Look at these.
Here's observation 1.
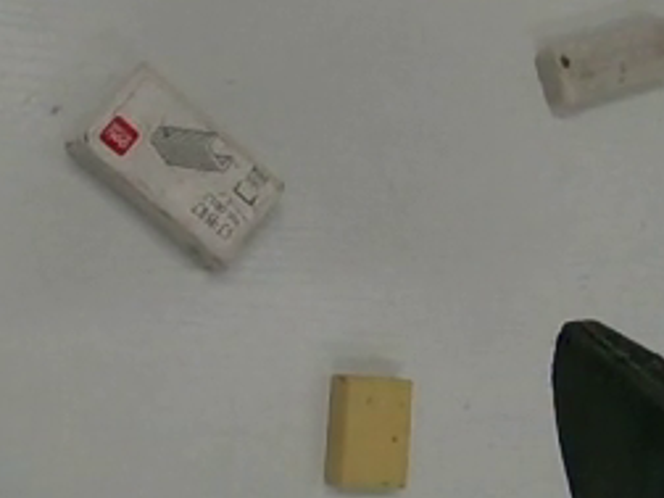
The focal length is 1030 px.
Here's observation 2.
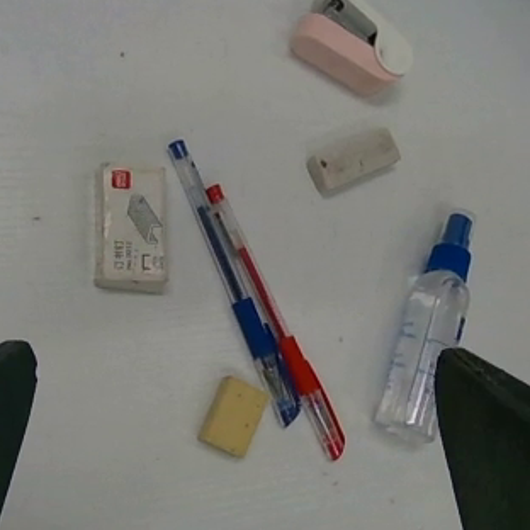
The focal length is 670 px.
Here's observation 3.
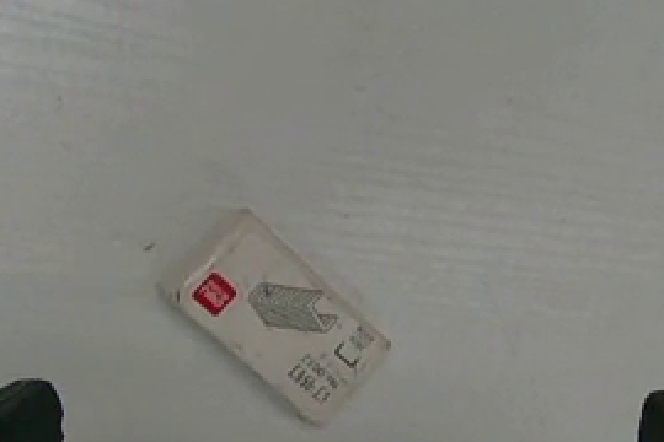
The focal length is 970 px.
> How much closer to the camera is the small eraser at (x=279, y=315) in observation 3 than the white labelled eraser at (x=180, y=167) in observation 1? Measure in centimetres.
3.9 cm
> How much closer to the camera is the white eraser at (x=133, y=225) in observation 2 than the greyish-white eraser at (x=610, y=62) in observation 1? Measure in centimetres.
5.1 cm
